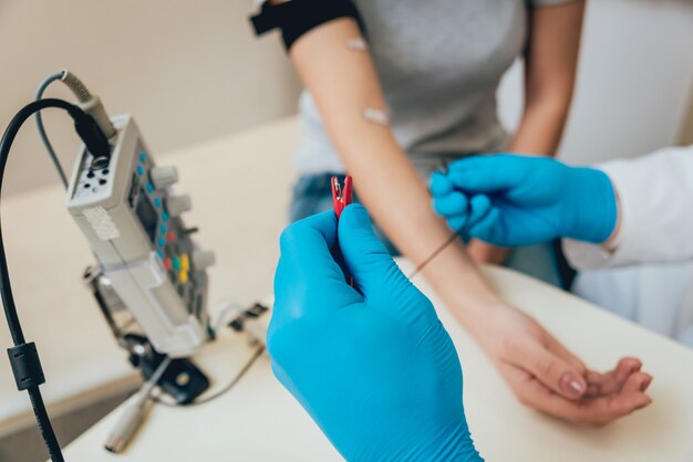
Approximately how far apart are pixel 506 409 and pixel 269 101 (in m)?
1.37

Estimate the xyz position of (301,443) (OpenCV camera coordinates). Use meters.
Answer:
(-0.05, 0.22, 0.54)

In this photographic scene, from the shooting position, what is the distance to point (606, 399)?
1.74 ft

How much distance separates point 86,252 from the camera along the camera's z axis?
103 centimetres

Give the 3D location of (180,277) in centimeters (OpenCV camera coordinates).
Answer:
(-20, 6, 61)

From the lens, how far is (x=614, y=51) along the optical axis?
5.29 feet

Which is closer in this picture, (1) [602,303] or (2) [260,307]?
(2) [260,307]

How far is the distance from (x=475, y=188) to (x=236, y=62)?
3.58ft

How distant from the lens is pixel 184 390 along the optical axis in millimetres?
628

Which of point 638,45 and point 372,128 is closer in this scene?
point 372,128

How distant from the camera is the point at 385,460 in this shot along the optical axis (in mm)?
400

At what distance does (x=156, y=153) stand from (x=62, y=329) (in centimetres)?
66

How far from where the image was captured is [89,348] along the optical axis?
945 mm

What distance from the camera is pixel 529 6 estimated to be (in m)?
1.00

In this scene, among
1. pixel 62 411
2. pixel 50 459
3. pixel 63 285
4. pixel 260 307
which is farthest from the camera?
pixel 63 285

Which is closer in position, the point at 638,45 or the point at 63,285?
the point at 63,285

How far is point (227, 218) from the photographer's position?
1.24 m

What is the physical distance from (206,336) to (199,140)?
1.03m

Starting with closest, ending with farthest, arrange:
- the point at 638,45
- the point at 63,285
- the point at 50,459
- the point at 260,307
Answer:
the point at 50,459
the point at 260,307
the point at 63,285
the point at 638,45

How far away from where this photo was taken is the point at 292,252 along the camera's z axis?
1.34 ft

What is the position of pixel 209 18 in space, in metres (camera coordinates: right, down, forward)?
(-0.39, -0.61, 1.47)

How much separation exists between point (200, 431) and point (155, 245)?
0.22 metres

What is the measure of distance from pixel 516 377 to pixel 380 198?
33cm
